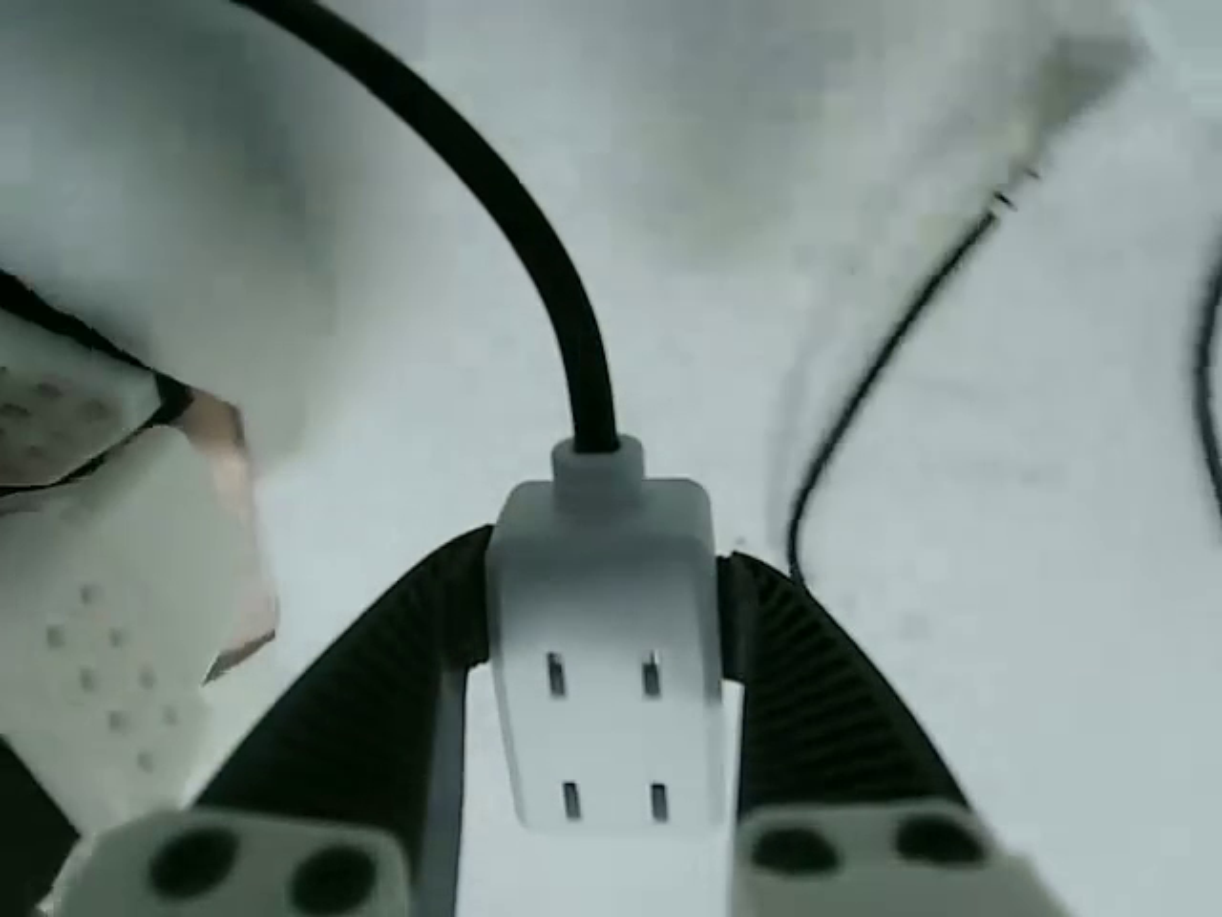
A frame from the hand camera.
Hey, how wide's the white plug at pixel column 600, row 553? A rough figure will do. 3 cm
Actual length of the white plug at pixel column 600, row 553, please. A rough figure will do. 6 cm
